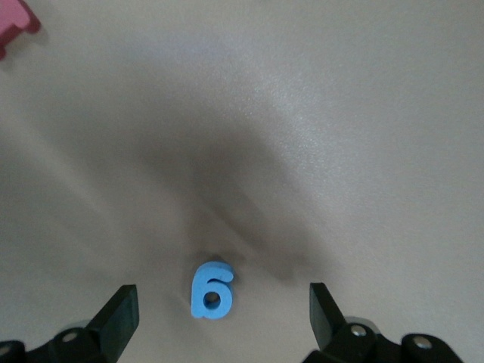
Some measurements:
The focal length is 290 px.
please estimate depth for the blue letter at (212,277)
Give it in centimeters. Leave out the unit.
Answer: 16.6
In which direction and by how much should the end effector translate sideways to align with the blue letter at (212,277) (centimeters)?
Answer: left by 0.7
